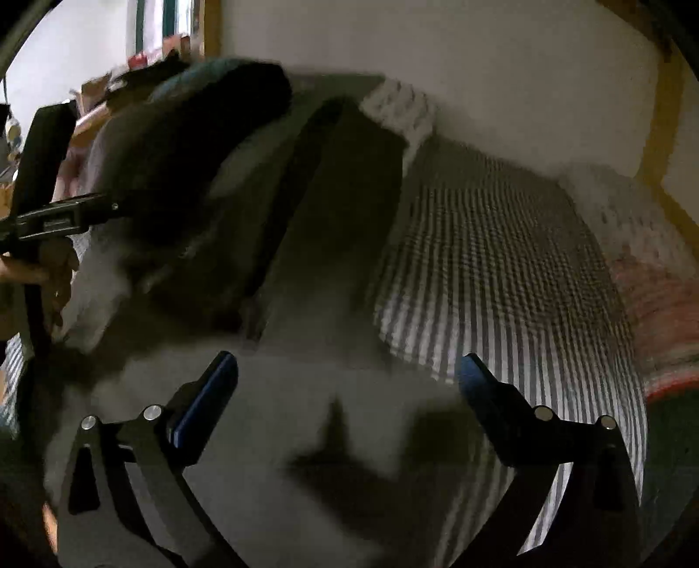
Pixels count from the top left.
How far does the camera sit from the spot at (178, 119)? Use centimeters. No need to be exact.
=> 35
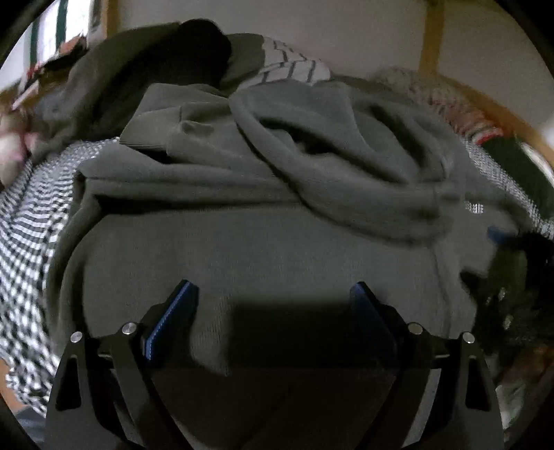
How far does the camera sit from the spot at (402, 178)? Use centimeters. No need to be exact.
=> 14
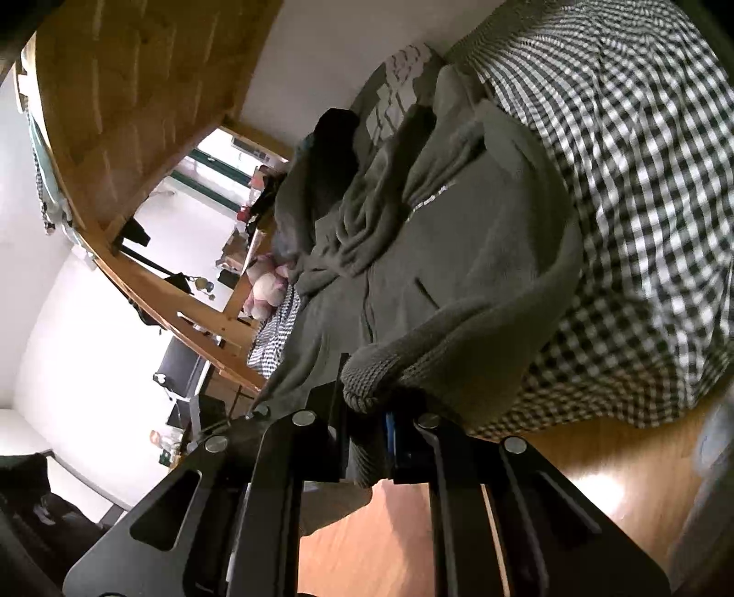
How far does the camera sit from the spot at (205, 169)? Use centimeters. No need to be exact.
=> 227
